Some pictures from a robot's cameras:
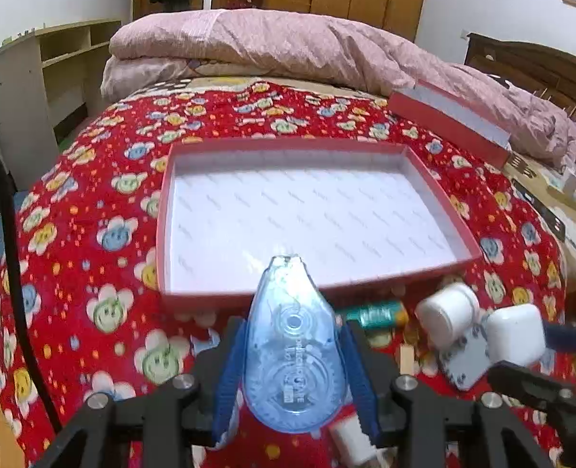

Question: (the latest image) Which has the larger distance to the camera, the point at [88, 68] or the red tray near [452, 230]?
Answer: The point at [88, 68] is the farther one.

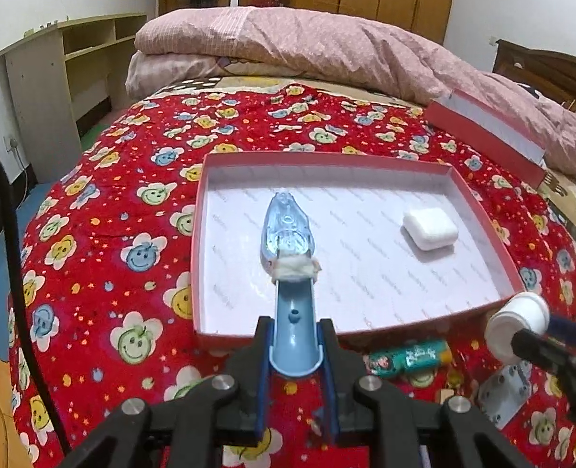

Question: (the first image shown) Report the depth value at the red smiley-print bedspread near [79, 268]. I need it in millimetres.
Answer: 200 millimetres.

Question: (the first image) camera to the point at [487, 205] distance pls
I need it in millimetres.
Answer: About 312 millimetres.

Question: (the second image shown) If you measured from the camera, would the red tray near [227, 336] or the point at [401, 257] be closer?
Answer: The nearer one is the red tray near [227, 336].

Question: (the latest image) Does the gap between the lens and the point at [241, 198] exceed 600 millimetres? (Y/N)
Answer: N

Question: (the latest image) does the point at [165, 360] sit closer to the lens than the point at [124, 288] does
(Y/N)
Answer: Y

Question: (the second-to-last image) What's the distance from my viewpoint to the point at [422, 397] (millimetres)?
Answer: I'd say 67 millimetres.

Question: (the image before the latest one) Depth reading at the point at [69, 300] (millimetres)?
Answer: Roughly 180 millimetres.

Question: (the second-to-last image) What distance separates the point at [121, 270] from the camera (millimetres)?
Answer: It's about 209 millimetres away.

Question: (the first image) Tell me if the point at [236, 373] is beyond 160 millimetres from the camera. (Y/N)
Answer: N

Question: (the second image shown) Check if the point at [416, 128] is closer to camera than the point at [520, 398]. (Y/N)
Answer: N

